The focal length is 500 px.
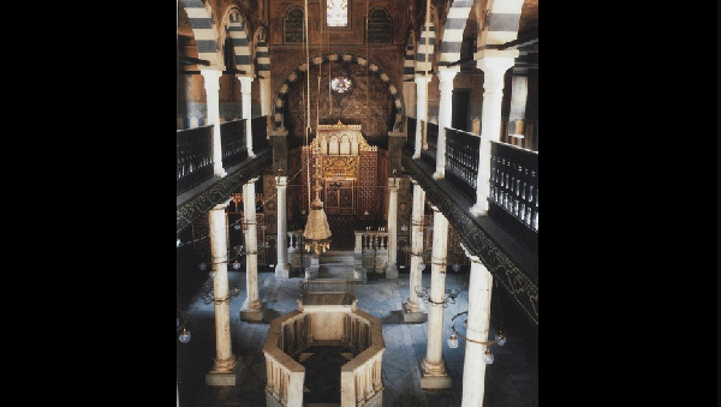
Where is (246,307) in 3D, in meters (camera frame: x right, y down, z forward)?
(-2.90, 2.67, 12.73)

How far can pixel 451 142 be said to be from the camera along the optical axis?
7965 mm

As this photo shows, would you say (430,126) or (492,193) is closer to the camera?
(492,193)

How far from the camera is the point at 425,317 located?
12.7 m

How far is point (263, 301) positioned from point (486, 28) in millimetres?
9445

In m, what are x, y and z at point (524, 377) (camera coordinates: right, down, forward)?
(3.33, 3.53, 10.09)

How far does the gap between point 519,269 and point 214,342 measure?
29.5 ft

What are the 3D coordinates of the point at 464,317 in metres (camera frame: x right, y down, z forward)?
(2.73, 3.00, 13.08)

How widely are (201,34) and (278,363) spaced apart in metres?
6.10

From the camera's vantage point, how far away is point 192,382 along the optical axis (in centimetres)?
977

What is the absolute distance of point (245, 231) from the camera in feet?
39.8

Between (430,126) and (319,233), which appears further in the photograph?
(430,126)

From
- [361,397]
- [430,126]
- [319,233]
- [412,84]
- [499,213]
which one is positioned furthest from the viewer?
[412,84]

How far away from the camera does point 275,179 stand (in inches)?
580

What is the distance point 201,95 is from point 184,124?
1.06m

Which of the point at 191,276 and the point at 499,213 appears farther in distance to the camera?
the point at 191,276

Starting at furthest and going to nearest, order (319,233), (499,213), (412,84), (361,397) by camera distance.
(412,84) > (361,397) > (319,233) > (499,213)

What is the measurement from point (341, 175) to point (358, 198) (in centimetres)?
111

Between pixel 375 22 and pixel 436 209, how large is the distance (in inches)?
302

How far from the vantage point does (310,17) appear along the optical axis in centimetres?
1415

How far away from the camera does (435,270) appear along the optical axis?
9617mm

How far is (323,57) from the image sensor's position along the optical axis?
49.5 feet

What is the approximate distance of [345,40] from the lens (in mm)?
14539
